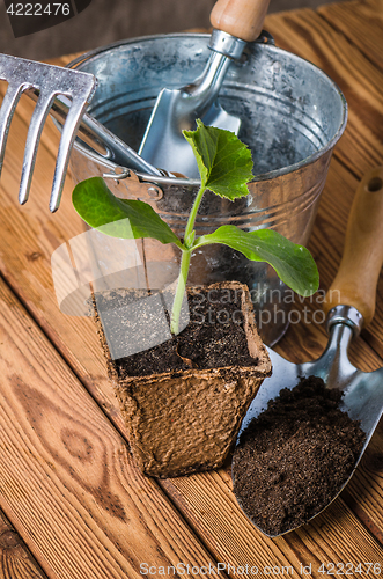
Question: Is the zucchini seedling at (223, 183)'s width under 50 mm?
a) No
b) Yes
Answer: a

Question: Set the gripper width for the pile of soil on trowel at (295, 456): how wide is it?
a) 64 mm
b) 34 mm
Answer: a

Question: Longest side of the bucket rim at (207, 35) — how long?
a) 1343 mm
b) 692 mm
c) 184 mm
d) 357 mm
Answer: c

